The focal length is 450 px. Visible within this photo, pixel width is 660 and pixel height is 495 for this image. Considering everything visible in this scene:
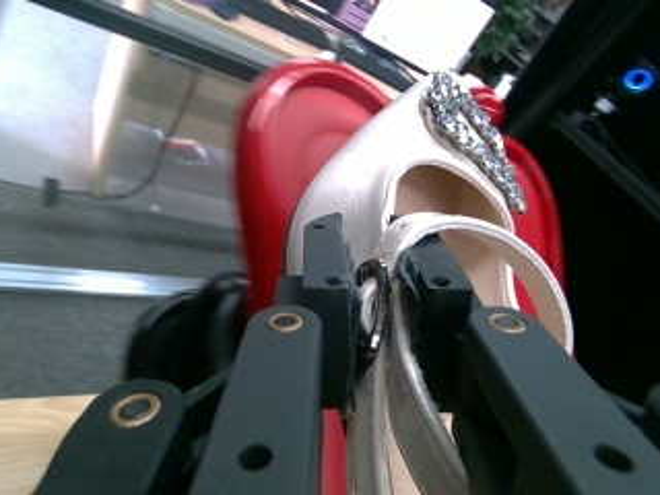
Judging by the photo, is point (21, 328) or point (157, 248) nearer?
point (21, 328)

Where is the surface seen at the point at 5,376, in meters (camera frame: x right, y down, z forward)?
(-0.782, 0.310, 1.054)

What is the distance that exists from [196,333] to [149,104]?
1.25 metres

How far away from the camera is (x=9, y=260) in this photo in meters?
1.24

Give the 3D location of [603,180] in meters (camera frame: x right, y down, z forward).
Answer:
(0.754, -0.185, 1.242)

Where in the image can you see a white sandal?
(370, 176)

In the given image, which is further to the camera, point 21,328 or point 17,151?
point 17,151

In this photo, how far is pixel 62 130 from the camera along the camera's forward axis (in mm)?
1591

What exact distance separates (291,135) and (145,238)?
147.6cm

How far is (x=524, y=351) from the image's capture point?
0.07 meters

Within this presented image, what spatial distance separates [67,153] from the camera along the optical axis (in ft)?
5.32

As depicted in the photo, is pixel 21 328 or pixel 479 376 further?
pixel 21 328

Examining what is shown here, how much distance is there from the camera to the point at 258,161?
8.02 inches

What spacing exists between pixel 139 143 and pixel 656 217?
1.56 meters

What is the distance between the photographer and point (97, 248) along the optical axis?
4.663 ft

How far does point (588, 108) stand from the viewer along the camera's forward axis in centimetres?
128.1

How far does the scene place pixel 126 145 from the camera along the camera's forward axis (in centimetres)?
151.4

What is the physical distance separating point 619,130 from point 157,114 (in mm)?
1354
